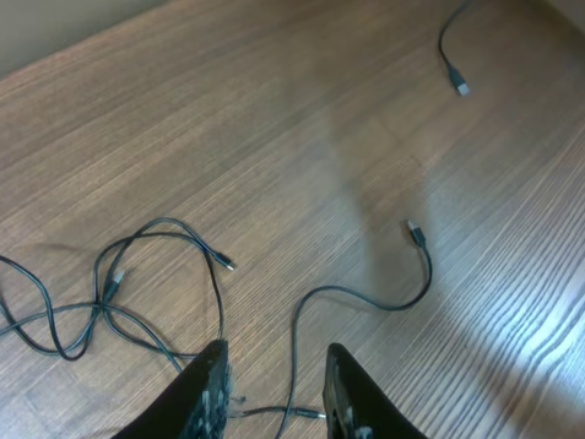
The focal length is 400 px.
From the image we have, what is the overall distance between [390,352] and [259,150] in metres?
0.265

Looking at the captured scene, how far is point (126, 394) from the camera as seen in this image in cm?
34.1

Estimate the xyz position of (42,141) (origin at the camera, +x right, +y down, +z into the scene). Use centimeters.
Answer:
(-25.8, -8.0, 40.0)

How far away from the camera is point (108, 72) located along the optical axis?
17.60 inches

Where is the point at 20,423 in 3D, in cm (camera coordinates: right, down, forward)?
(-22.2, 16.6, 31.4)

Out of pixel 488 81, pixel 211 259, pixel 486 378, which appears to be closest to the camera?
pixel 211 259

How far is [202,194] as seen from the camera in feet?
1.394

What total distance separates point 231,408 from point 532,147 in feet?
1.763

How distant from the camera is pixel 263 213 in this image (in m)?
0.435

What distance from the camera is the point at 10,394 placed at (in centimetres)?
31.9

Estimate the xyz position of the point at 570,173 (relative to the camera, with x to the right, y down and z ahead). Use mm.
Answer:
(403, -67, 583)

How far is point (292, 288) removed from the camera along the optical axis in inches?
16.29

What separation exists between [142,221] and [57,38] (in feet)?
0.789

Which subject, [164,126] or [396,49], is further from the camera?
[396,49]

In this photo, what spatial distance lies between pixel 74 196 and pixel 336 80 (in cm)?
35.1

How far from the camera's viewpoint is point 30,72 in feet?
1.386

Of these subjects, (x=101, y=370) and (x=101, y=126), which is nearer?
(x=101, y=370)

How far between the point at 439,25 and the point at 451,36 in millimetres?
26

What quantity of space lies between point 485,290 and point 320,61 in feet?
1.169

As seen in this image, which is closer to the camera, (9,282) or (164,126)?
(9,282)

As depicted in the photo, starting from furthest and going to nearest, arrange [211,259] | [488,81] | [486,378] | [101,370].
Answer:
[488,81] → [486,378] → [211,259] → [101,370]

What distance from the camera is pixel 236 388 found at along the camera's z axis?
14.39 inches

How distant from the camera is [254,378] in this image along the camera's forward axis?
373 millimetres
